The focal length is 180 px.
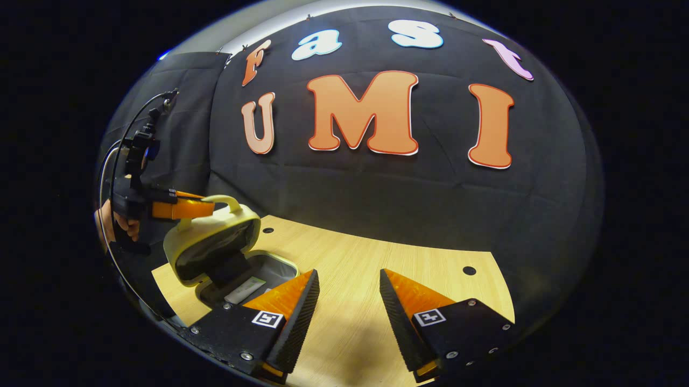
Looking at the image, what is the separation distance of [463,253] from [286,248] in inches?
27.64

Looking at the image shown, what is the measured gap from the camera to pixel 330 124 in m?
0.54

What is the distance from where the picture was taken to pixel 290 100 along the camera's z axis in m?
0.56

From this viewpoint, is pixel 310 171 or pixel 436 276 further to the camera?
pixel 310 171

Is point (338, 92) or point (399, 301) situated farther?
point (338, 92)

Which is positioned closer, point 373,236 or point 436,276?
point 436,276

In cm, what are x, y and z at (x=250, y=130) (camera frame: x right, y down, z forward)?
(-47.7, -38.1, 69.4)

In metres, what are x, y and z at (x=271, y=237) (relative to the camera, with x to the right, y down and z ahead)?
(-0.330, 0.193, 0.684)

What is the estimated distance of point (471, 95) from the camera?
32.2 cm

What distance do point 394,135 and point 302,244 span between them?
0.56 meters

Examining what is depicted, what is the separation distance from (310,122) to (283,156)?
21.3 centimetres

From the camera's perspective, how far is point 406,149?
0.49 m

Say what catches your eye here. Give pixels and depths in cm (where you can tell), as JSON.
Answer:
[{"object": "booth wall", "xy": [377, 187], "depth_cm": 58.4}, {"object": "small pale yellow hard-shell suitcase", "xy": [212, 244]}]

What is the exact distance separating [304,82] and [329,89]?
0.430ft

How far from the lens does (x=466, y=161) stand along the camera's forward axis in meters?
0.42

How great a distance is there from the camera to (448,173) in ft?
1.53

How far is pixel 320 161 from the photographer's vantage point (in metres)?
0.62

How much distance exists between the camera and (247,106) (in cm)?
64.7
